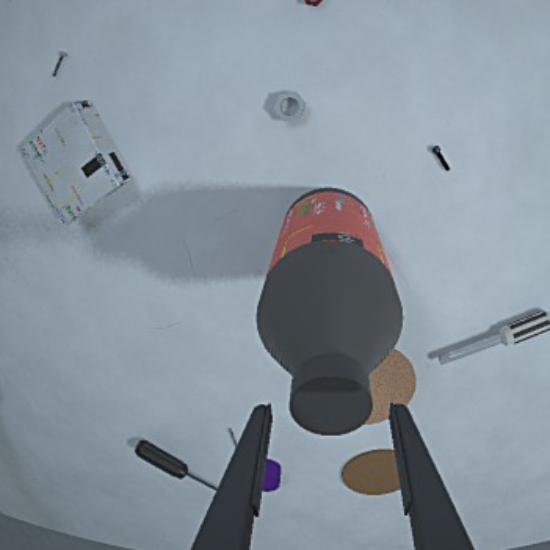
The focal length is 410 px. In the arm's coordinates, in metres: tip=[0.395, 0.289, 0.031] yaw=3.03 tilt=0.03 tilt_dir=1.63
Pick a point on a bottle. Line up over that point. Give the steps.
Bottle: at (329, 309)
Spot straight below the gripper: (330, 385)
Offset right in the image ≈ 0.000 m
Offset up in the image ≈ 0.010 m
Image right, in the arm's axes = (cos(yaw), sin(yaw)) = (cos(3.03), sin(3.03)) = (-0.994, 0.111)
Image up, in the arm's axes = (-sin(yaw), cos(yaw)) = (-0.111, -0.994)
Move = offset right × image right + offset up × image up = 0.000 × (-0.994, 0.111) + 0.010 × (-0.111, -0.994) = (-0.001, -0.010) m
Goal = tip + move = (0.395, 0.289) + (-0.001, -0.010) = (0.394, 0.279) m
Length of the move = √((-0.001)² + (-0.010)²) = 0.010 m
Lined up to begin with (within 0.02 m)? 0.010 < 0.02, so yes
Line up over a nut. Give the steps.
Nut: at (289, 116)
Spot straight below the gripper: (330, 385)
Offset right in the image ≈ -0.026 m
Offset up in the image ≈ 0.078 m
Image right, in the arm's axes = (cos(yaw), sin(yaw)) = (cos(3.03), sin(3.03)) = (-0.994, 0.111)
Image up, in the arm's axes = (-sin(yaw), cos(yaw)) = (-0.111, -0.994)
Move = offset right × image right + offset up × image up = -0.026 × (-0.994, 0.111) + 0.078 × (-0.111, -0.994) = (0.017, -0.080) m
Goal = tip + move = (0.395, 0.289) + (0.017, -0.080) = (0.412, 0.209) m
Length of the move = √(0.017² + (-0.080)²) = 0.082 m
Lined up to begin with (within 0.02 m)? 0.082 ≥ 0.02, so no
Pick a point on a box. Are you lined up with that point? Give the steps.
Box: at (75, 162)
Spot straight below the gripper: (330, 385)
Offset right in the image ≈ -0.185 m
Offset up in the image ≈ 0.062 m
Image right, in the arm's axes = (cos(yaw), sin(yaw)) = (cos(3.03), sin(3.03)) = (-0.994, 0.111)
Image up, in the arm's axes = (-sin(yaw), cos(yaw)) = (-0.111, -0.994)
Move = offset right × image right + offset up × image up = -0.185 × (-0.994, 0.111) + 0.062 × (-0.111, -0.994) = (0.177, -0.082) m
Goal = tip + move = (0.395, 0.289) + (0.177, -0.082) = (0.572, 0.207) m
Length of the move = √(0.177² + (-0.082)²) = 0.195 m
Lined up (within 0.02 m)? 0.195 ≥ 0.02, so no
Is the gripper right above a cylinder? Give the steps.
Cylinder: at (271, 475)
Spot straight below the gripper: (330, 385)
Offset right in the image ≈ -0.064 m
Offset up in the image ≈ -0.275 m
Image right, in the arm's axes = (cos(yaw), sin(yaw)) = (cos(3.03), sin(3.03)) = (-0.994, 0.111)
Image up, in the arm's axes = (-sin(yaw), cos(yaw)) = (-0.111, -0.994)
Move = offset right × image right + offset up × image up = -0.064 × (-0.994, 0.111) + (-0.275) × (-0.111, -0.994) = (0.094, 0.266) m
Goal = tip + move = (0.395, 0.289) + (0.094, 0.266) = (0.489, 0.555) m
Length of the move = √(0.094² + 0.266²) = 0.282 m
Lined up (within 0.02 m)? 0.282 ≥ 0.02, so no
